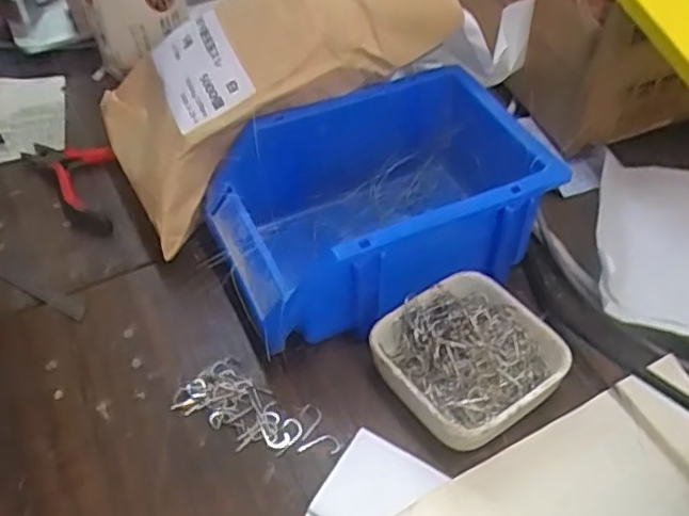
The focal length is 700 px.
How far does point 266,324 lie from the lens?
366mm

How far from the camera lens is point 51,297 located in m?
0.43

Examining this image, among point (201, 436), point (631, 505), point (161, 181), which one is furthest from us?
point (161, 181)

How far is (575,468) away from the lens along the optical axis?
34.5 cm

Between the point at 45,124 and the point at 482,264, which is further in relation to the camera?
the point at 45,124

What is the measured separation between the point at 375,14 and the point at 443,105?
0.07 metres

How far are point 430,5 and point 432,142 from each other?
0.275 feet

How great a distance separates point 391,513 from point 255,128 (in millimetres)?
225

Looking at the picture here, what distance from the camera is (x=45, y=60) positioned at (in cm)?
58.2

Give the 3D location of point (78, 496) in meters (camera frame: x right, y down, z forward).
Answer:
(-0.130, 0.117, 0.343)

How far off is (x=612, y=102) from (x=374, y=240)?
21.8 cm

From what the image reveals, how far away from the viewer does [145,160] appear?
437 mm

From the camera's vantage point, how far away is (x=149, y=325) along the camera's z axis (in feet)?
1.35

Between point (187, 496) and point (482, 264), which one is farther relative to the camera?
point (482, 264)

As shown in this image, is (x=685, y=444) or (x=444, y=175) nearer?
(x=685, y=444)

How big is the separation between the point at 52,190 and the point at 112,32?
0.17m

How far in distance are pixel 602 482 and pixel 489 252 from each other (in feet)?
0.43

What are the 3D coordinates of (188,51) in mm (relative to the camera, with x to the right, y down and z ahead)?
(-97, -128, 434)

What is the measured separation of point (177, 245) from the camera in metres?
0.43

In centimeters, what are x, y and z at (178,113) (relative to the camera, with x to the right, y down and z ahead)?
(-9.7, -8.5, 41.1)

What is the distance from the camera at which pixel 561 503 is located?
1.089 ft

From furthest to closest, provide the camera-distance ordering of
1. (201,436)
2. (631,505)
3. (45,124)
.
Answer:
(45,124) → (201,436) → (631,505)

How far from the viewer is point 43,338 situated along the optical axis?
0.41m
